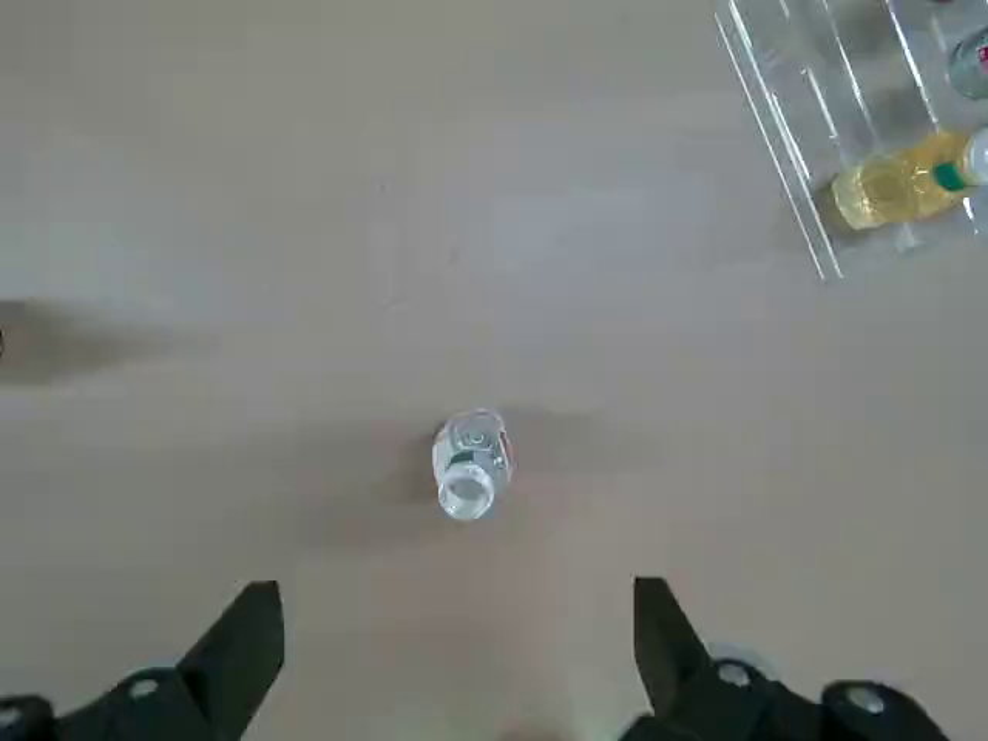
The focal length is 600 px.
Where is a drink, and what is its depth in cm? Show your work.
Location: (914, 184)
Opposite edges: (904, 150), (931, 214)
Span in the image = sqrt((931 - 904)^2 + (214 - 150)^2) = 69 px
True span: about 5.7 cm
Distance from the camera = focal length * true span / span in the image = 600 * 5.7 / 69 = 49.6 cm
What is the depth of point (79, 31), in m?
0.595
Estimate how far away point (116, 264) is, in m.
0.623
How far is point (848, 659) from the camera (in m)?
0.655
